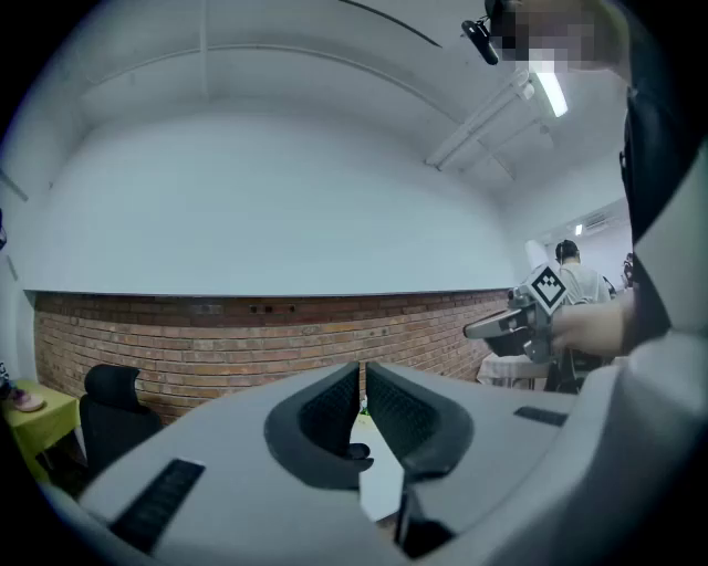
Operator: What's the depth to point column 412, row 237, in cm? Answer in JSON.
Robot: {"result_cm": 111.4}
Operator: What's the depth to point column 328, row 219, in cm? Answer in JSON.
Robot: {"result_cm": 87.5}
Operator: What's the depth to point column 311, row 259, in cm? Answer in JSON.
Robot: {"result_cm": 79.1}
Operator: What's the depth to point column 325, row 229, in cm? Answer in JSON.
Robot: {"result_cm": 85.6}
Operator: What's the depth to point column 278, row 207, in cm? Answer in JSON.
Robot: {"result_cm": 77.3}
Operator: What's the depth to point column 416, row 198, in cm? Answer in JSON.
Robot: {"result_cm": 125.1}
